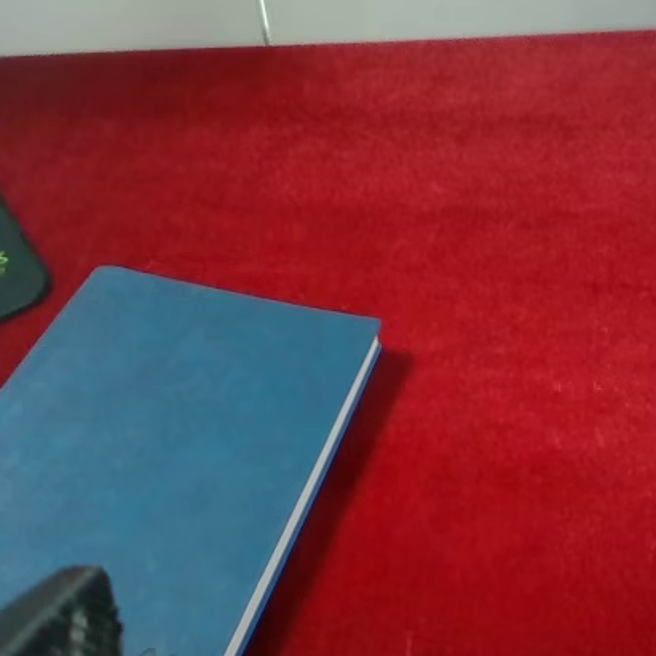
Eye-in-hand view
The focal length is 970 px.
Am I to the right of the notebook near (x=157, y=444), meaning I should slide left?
yes
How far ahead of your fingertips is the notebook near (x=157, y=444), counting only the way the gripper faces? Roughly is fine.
Estimated 28 cm.
